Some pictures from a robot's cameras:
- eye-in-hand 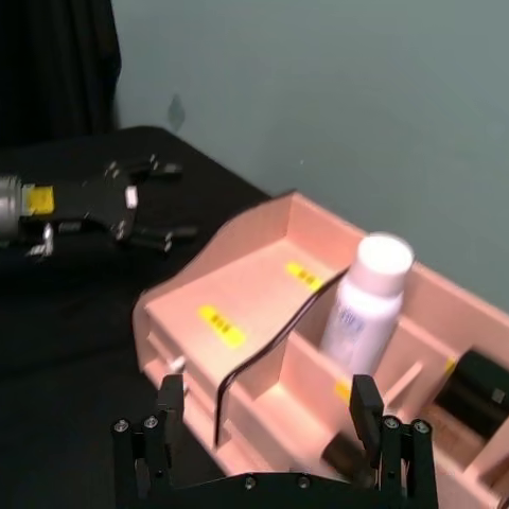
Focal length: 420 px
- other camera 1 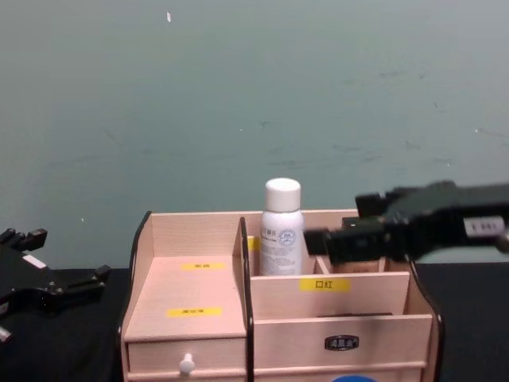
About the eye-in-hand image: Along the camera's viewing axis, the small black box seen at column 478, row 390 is 241 mm out.
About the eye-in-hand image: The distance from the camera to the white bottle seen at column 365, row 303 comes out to 265 mm.
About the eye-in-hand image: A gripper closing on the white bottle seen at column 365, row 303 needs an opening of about 41 mm.
